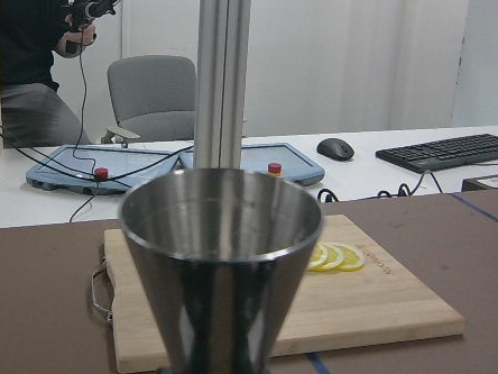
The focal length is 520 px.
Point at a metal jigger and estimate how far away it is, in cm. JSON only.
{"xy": [241, 280], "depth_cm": 14.5}
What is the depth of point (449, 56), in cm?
230.3
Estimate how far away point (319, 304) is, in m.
0.51
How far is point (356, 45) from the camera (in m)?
2.85
